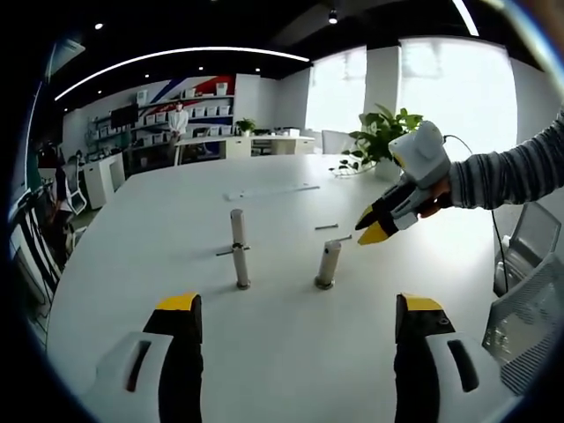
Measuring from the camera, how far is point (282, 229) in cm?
35.4

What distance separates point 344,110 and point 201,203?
3584mm

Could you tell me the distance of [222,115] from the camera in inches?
172.36

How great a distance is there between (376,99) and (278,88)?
375.0cm

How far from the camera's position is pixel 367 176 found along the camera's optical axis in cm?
81.5

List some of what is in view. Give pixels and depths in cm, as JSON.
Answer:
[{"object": "pins", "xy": [328, 265], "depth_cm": 21.5}]

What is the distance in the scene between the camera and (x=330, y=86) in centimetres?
325.9

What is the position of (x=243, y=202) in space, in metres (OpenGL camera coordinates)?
(-0.125, 0.032, -0.457)

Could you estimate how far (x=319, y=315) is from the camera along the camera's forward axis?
0.623 ft

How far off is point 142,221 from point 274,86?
592.3cm

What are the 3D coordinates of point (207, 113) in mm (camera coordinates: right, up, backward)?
(-2348, 2774, -4157)

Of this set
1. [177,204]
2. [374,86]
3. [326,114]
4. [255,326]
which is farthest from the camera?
[326,114]

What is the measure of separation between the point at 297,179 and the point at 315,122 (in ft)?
12.742

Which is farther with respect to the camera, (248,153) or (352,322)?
(248,153)

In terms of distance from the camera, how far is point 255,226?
355mm

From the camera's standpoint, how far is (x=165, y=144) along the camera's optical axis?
389.5 centimetres

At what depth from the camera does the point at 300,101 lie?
164.46 inches
